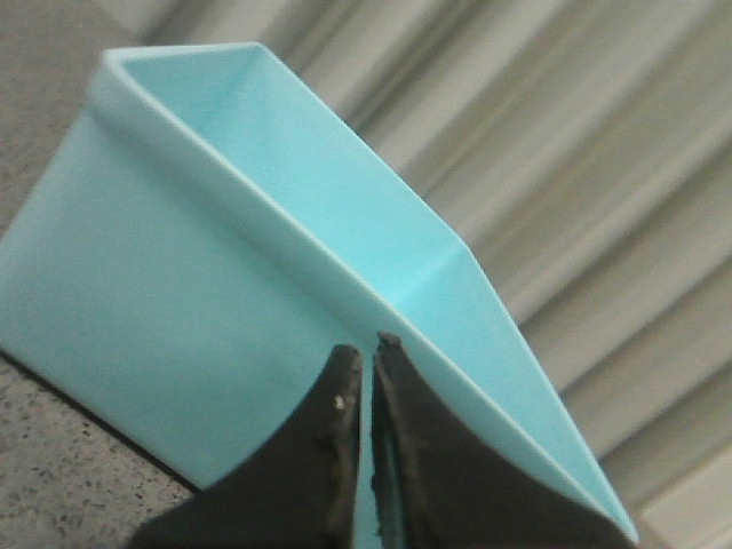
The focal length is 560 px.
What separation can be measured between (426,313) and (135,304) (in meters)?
0.299

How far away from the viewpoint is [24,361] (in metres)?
0.182

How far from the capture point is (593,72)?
0.601 metres

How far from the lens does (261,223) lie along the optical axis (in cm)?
16.1

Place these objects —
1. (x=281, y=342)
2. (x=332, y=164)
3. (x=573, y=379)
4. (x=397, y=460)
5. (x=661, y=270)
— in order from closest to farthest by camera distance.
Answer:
(x=397, y=460) < (x=281, y=342) < (x=332, y=164) < (x=661, y=270) < (x=573, y=379)

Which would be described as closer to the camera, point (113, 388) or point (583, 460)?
point (113, 388)

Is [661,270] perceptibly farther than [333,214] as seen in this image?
Yes

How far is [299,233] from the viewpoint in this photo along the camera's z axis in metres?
0.162

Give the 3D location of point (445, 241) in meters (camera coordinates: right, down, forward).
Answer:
(0.063, -0.008, 0.453)

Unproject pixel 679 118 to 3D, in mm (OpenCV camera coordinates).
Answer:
(345, -147, 628)

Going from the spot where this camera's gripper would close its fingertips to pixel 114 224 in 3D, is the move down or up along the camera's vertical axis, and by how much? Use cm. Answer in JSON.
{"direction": "up", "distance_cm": 4.1}

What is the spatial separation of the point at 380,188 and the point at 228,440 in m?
0.270

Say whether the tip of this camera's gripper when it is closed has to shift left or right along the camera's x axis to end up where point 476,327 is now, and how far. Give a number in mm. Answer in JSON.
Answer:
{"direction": "right", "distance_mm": 76}

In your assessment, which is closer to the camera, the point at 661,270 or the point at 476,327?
the point at 476,327

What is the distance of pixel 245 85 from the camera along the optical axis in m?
0.393

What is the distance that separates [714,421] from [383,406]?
0.878 m

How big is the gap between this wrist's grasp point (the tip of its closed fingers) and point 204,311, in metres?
0.077

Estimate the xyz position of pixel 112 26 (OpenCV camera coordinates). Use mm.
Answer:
(-233, -206, 523)

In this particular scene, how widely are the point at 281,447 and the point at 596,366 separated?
2.462ft

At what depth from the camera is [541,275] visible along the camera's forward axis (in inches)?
27.25

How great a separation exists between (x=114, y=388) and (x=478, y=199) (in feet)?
1.710

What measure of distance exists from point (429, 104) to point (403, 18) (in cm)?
9.0

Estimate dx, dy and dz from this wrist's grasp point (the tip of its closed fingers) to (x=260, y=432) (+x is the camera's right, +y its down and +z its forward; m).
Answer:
(-0.036, 0.028, 0.075)

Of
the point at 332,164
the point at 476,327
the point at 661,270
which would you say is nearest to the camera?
the point at 476,327

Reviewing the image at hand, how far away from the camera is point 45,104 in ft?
1.003

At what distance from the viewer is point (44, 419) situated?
0.179m

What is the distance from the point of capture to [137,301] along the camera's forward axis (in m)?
0.172
